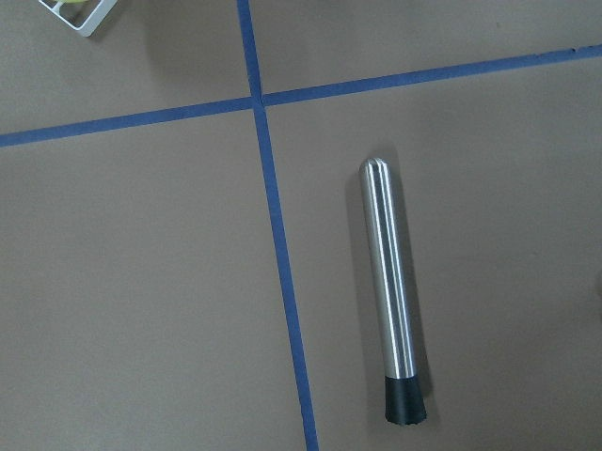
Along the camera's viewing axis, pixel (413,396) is 34 cm out.
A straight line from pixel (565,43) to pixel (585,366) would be 27 cm long.
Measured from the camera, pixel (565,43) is 36 cm away.
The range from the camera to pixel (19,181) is 35 cm.
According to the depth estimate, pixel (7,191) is 35 cm from the camera.
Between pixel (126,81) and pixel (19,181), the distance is 12 cm.
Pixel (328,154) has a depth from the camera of 36 cm.
